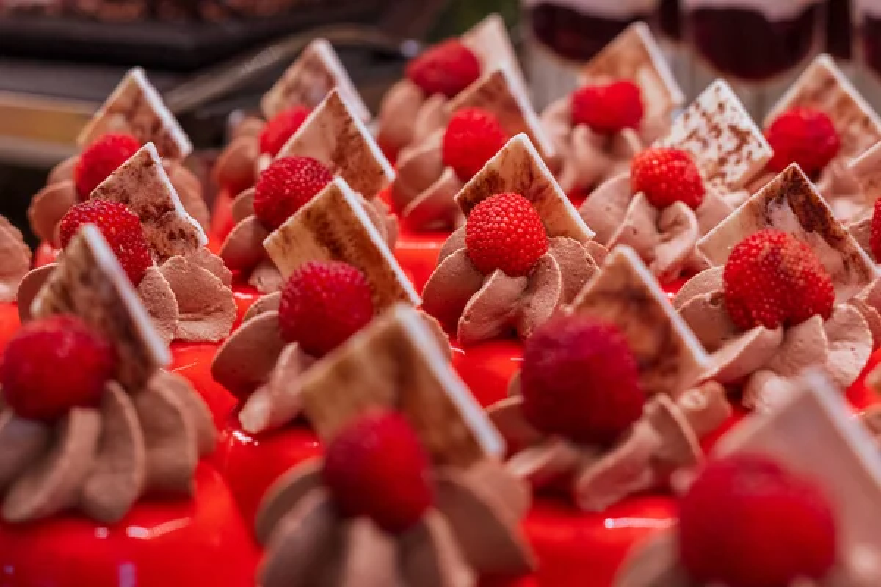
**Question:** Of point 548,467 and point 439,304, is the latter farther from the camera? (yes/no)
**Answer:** yes

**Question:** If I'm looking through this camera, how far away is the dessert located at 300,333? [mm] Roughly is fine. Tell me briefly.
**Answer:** That's 384 millimetres.

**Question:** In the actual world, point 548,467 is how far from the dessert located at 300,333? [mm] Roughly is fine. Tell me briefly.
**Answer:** Best guess: 60 millimetres.

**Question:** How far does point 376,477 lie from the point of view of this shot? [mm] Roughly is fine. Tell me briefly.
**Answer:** That's 321 millimetres.

